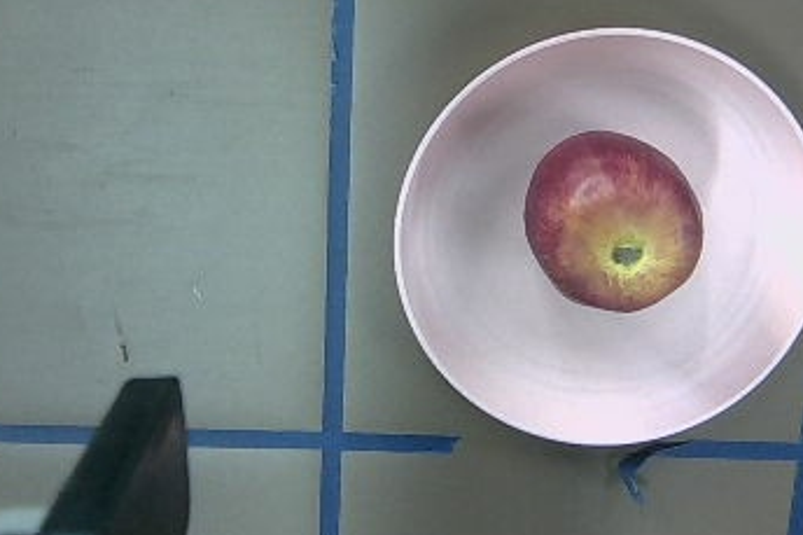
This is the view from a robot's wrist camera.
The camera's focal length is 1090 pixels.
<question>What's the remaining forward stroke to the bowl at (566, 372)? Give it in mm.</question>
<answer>340 mm</answer>
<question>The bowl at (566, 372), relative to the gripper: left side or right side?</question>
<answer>right</answer>
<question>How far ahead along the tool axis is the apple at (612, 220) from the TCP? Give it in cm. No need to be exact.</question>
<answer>27 cm</answer>
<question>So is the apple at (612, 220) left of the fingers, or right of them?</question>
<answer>right</answer>
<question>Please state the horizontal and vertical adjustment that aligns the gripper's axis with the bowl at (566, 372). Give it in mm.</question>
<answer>right 45 mm, down 146 mm</answer>
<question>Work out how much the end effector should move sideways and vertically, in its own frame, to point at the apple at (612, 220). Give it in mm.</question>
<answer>right 54 mm, down 52 mm</answer>
